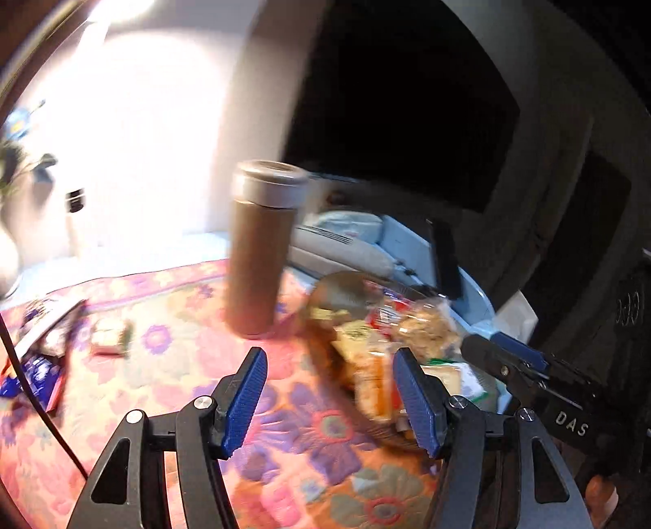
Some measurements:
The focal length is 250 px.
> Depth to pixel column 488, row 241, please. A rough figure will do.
About 142 centimetres
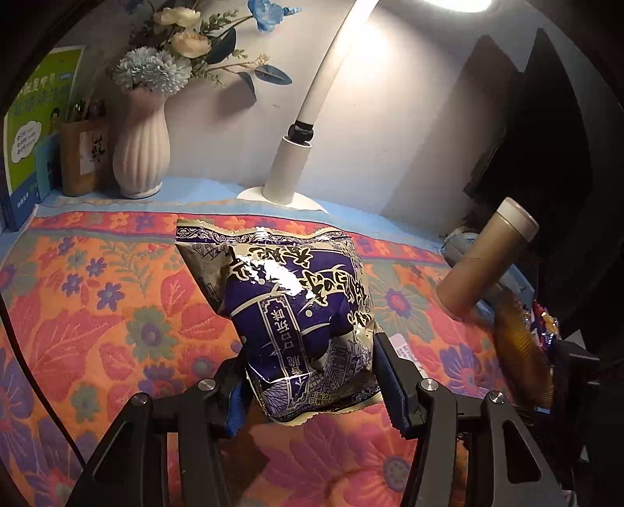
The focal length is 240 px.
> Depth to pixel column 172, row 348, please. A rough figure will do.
About 16 centimetres
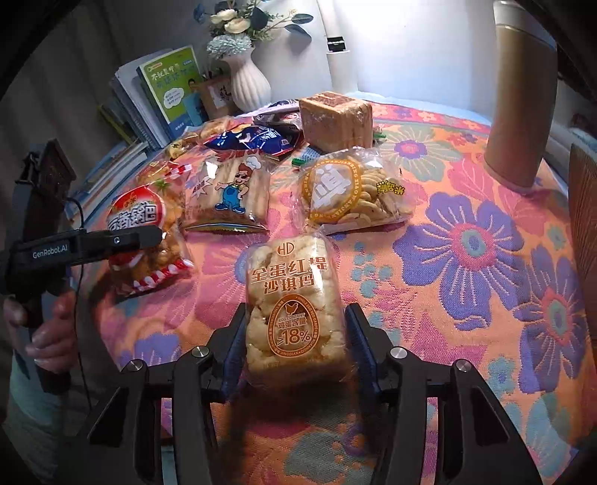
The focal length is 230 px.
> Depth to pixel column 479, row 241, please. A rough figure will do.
About 13 centimetres
